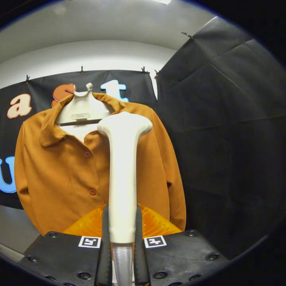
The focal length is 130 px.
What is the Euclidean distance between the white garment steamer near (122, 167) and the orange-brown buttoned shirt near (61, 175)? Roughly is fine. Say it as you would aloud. twenty centimetres
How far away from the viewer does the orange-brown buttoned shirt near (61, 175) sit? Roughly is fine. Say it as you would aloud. twenty-four centimetres
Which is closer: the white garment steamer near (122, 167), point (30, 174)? the white garment steamer near (122, 167)
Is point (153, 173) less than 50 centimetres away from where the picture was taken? yes
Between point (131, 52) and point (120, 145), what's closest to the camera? point (120, 145)
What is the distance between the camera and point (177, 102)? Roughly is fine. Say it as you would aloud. eighty-four centimetres
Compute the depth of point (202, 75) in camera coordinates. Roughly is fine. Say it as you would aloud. fifty-eight centimetres
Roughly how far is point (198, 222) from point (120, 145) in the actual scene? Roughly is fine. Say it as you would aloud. seventy-five centimetres
